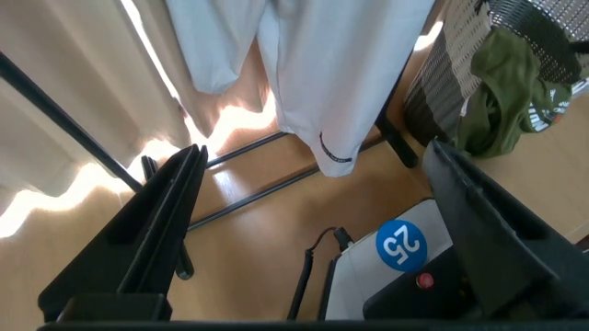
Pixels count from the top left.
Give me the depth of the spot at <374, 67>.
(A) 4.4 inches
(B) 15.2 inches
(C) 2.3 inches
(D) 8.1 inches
B
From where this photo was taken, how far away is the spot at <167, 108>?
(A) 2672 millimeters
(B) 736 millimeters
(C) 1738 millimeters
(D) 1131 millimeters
B
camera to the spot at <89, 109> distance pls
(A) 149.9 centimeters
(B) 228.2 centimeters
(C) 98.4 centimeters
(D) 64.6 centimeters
D
